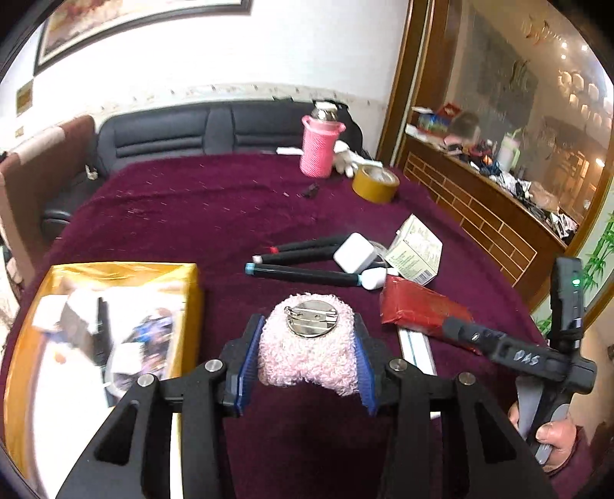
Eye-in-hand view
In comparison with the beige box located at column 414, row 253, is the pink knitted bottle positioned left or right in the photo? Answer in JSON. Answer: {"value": "left"}
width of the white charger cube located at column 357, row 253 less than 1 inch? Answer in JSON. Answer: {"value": false}
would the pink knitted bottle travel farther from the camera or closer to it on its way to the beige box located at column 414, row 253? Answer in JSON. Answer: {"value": "closer"}
